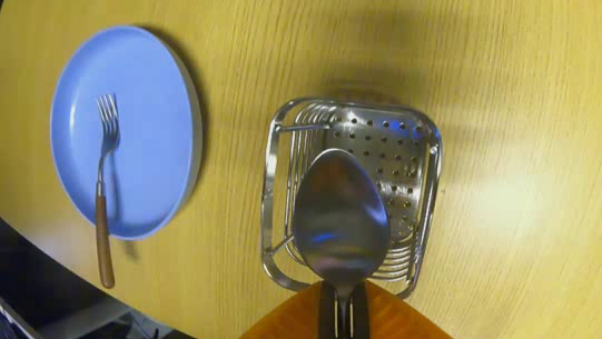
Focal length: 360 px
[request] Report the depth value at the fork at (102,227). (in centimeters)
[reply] About 32.1 cm.
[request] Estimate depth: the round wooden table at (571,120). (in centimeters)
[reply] Somewhere near 19.4 cm.
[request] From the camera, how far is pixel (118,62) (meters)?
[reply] Somewhere near 0.308 m.
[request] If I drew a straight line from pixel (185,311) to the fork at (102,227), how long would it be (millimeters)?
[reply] The distance is about 134 mm.
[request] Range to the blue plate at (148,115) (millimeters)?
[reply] Its depth is about 306 mm.
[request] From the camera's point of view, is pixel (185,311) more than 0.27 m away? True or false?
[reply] true
